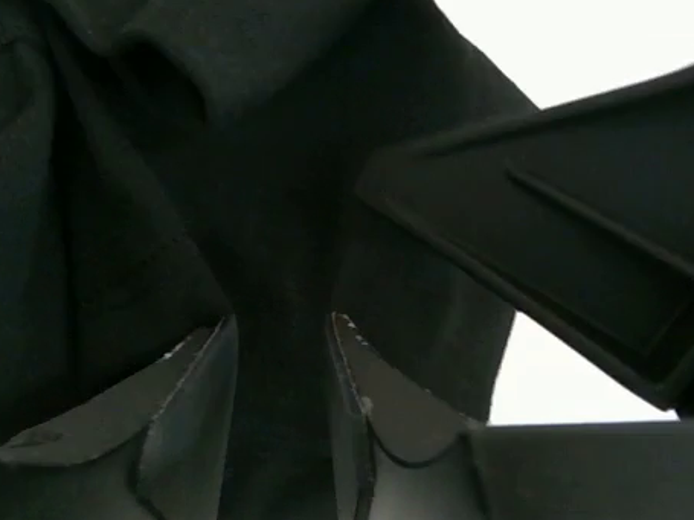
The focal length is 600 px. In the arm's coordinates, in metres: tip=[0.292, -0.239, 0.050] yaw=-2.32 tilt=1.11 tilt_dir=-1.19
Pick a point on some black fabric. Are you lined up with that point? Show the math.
Black fabric: at (118, 119)
Going straight down, the gripper lands at: (242, 326)
Gap right in the picture ≈ -0.036 m
Gap up in the picture ≈ 0.049 m
Picture right, in the arm's axes = (cos(yaw), sin(yaw)) = (cos(-2.32), sin(-2.32)) = (-0.681, -0.732)
Picture up, in the arm's axes = (-sin(yaw), cos(yaw)) = (0.732, -0.681)
Move = gap right * picture right + gap up * picture up = -0.036 * (-0.681, -0.732) + 0.049 * (0.732, -0.681) = (0.060, -0.007) m
New position = tip + move = (0.292, -0.239) + (0.060, -0.007) = (0.352, -0.246) m
Distance to move = sqrt(0.060^2 + (-0.007)^2) = 0.060 m
Lined up (within 0.02 m)? 0.060 >= 0.02, so no
